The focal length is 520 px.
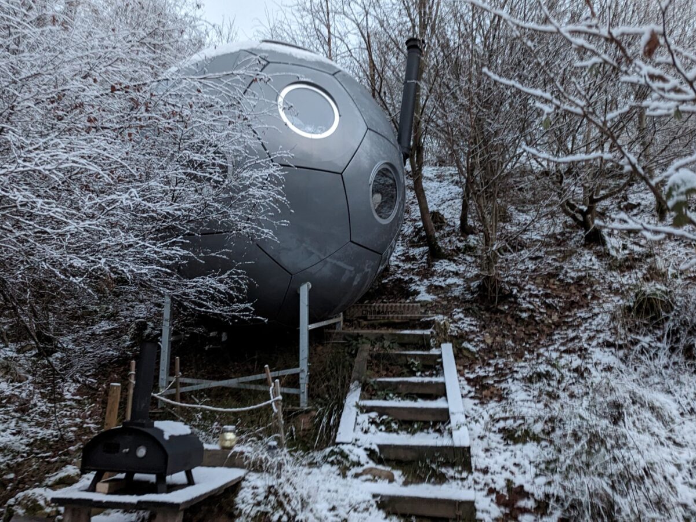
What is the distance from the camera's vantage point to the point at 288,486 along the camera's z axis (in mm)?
3711

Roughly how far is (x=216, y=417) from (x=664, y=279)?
16.5ft

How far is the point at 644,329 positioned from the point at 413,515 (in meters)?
3.02

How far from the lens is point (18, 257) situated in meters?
3.31

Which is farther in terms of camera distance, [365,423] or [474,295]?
[474,295]

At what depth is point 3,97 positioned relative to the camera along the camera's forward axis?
3.15 m

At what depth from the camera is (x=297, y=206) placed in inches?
183

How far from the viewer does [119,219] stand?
3.77 metres

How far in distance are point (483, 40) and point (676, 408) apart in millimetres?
4846

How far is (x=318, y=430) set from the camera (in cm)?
454

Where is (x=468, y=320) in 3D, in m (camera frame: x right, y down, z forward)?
(1.51, 0.74, 6.46)

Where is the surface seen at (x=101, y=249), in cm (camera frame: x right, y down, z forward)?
(-179, -9, 374)

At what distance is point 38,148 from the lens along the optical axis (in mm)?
3267

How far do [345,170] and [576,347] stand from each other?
9.85ft

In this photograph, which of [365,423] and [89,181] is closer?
[89,181]

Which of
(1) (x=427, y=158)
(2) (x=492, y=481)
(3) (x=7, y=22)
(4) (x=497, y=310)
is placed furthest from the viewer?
(1) (x=427, y=158)

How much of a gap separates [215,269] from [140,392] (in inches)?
68.0

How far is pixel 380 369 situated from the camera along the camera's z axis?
5469 mm

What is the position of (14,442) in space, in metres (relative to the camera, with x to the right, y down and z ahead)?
(-3.14, 1.71, 4.83)

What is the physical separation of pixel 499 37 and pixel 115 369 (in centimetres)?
634

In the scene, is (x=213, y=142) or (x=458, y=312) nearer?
(x=213, y=142)

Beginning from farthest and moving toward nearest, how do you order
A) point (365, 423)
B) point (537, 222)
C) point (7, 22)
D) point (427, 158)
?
1. point (427, 158)
2. point (537, 222)
3. point (365, 423)
4. point (7, 22)

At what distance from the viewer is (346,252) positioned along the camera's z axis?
496 cm
